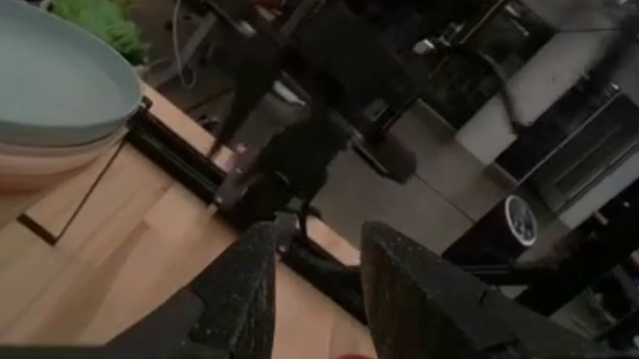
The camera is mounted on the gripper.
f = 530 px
please estimate depth for the surface at 254,49
No need to be exact. Use a full sentence. Answer: The surface at 254,49 lies at roughly 33 cm from the camera.
Say the depth of the surface at 395,338. No need to be exact. Use a full sentence. Answer: In camera coordinates, the surface at 395,338 has a depth of 9 cm.
How much more depth does the surface at 350,8 have than the surface at 224,262? No need to be exact. Use a full sentence. Answer: Relative to the camera, the surface at 350,8 is deeper than the surface at 224,262 by 26 cm.
Camera-to-surface at 304,256 range? No need to be exact. Use a full sentence. Answer: Measured from the camera, the surface at 304,256 is 73 cm away.
hey which is further back, the surface at 102,251 or the surface at 426,333
Use a full sentence. Answer: Comparing how far the surface at 102,251 and the surface at 426,333 are from the camera, the farther is the surface at 102,251.
Quick check: how far is the surface at 254,49 from the surface at 224,262? No need to be exact. Reply in plain English. Answer: Straight-line distance, the surface at 254,49 to the surface at 224,262: 27 cm.
Give an estimate of the distance between the surface at 304,256 and the surface at 426,333. No need to be exact. Use a full sentence. Answer: Between the surface at 304,256 and the surface at 426,333, the distance is 67 cm.
